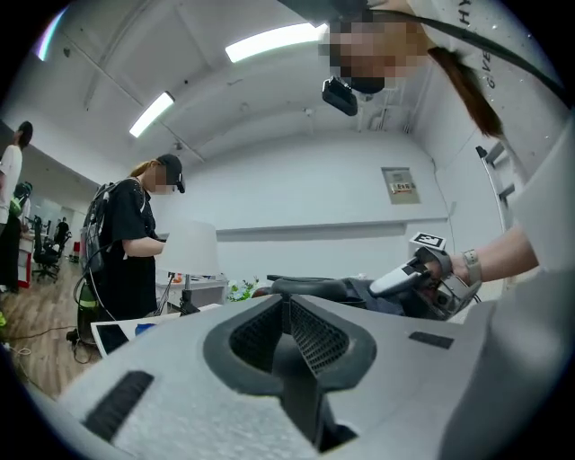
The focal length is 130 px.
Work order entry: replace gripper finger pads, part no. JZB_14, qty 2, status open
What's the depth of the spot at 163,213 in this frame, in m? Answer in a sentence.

From the viewpoint of this photo, the spot at 163,213 is 2.63m away.

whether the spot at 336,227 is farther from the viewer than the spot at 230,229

no

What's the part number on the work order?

JZB_14

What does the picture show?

A fisheye view from a gripper over a pale surface in a white-walled room, with one person in a black cap and backpack standing to the left and another leaning in close on the right.

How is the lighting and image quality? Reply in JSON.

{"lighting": "bright overhead strip lights", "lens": "strong fisheye distortion with dark corners", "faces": "pixelated"}

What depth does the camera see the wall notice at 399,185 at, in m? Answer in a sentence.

Relative to the camera, the wall notice at 399,185 sits at a depth of 1.48m.

